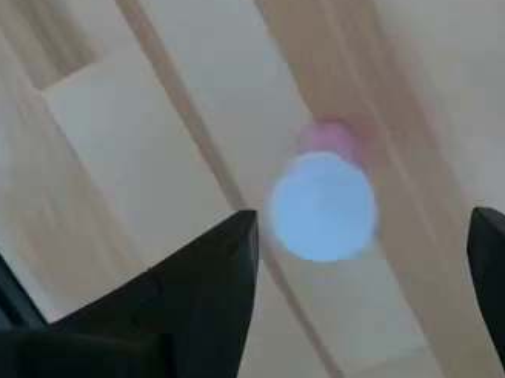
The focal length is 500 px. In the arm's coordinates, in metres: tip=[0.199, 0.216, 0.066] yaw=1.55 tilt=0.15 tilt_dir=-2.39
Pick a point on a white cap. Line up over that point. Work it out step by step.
White cap: pixel (324, 205)
Where the gripper would land: (369, 199)
Gap right in the picture ≈ -0.012 m
Gap up in the picture ≈ -0.002 m
Picture right, in the arm's axes = (cos(yaw), sin(yaw)) = (cos(1.55), sin(1.55)) = (0.021, 1.000)
Picture up, in the arm's axes = (-sin(yaw), cos(yaw)) = (-1.000, 0.021)
Move = gap right * picture right + gap up * picture up = -0.012 * (0.021, 1.000) + (-0.002) * (-1.000, 0.021) = (0.002, -0.012) m
Goal = tip + move = (0.199, 0.216) + (0.002, -0.012) = (0.201, 0.204) m
Length of the move = sqrt(0.002^2 + (-0.012)^2) = 0.012 m
Lined up already (within 0.02 m)? 0.012 < 0.02, so yes
